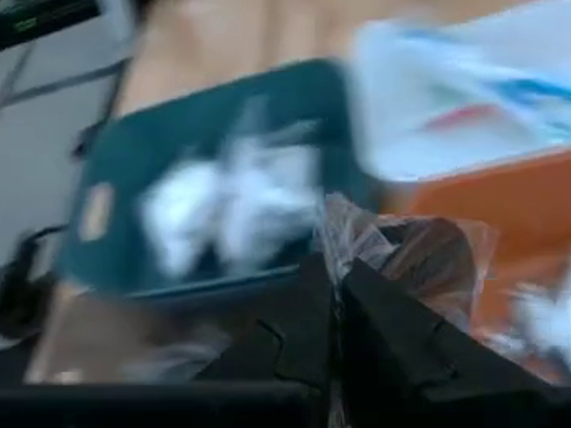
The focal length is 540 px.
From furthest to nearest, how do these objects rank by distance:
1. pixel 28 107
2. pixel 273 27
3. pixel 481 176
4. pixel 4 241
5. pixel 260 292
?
pixel 28 107, pixel 4 241, pixel 273 27, pixel 260 292, pixel 481 176

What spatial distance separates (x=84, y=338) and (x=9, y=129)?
2.071m

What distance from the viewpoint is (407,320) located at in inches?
3.00

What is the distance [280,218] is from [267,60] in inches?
10.04

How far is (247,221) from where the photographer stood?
0.331 m

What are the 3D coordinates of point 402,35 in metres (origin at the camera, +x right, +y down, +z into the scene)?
(0.077, -0.118, 0.346)

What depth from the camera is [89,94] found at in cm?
200.0

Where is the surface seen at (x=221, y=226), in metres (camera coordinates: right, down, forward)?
(-0.043, 0.008, 0.356)

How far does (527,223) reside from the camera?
29.1cm

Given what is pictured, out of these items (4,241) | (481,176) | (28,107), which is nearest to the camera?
(481,176)

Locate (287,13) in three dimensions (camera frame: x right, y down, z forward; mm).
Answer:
(2, -213, 555)

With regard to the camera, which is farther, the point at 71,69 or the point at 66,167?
the point at 71,69

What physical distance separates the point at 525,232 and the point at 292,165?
0.526 feet

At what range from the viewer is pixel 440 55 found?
0.346 meters

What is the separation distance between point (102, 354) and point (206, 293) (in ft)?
0.258

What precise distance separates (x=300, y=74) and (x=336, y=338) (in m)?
0.300

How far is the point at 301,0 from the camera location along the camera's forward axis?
558mm

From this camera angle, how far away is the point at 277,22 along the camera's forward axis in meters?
0.553

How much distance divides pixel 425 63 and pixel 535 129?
0.269ft

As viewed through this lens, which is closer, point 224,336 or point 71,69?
point 224,336

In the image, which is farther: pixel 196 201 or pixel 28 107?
pixel 28 107

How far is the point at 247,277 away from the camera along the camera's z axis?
0.313 meters

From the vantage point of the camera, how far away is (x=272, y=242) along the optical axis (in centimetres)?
33.4
